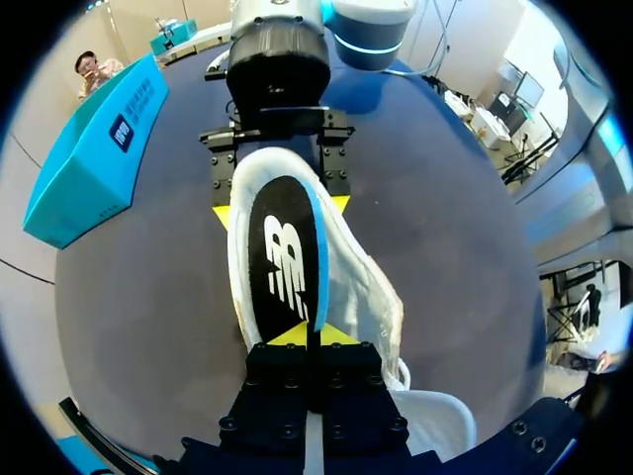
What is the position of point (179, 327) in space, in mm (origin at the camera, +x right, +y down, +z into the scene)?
(-148, 93, 181)

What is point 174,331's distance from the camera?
17.9 cm

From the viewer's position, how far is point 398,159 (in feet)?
0.851

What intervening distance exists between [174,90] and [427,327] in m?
0.684

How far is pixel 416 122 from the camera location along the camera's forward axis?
294mm

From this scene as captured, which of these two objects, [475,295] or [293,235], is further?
[475,295]

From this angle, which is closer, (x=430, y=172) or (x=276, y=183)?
(x=276, y=183)

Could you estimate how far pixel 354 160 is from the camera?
0.254 meters

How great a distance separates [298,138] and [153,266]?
255 millimetres

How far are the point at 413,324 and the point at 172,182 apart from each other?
353mm

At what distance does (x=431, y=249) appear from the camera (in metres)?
0.219

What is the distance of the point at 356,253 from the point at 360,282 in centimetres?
1.7

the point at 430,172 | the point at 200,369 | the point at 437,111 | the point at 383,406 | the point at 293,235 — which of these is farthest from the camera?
the point at 437,111

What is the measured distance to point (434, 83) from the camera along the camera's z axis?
4.499 ft

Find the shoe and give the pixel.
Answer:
(370, 307)

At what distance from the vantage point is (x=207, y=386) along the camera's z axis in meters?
0.162

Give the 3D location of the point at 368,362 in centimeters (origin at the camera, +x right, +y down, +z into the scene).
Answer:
(2.2, 4.9, 7.3)

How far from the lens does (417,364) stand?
0.583 ft
